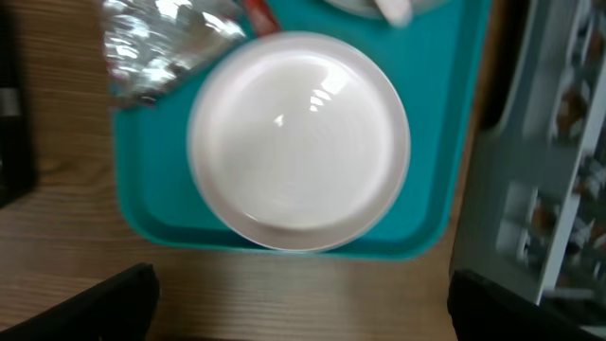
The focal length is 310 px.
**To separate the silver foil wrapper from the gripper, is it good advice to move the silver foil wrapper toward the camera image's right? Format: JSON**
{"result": "no"}

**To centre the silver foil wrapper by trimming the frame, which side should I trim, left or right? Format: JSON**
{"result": "right"}

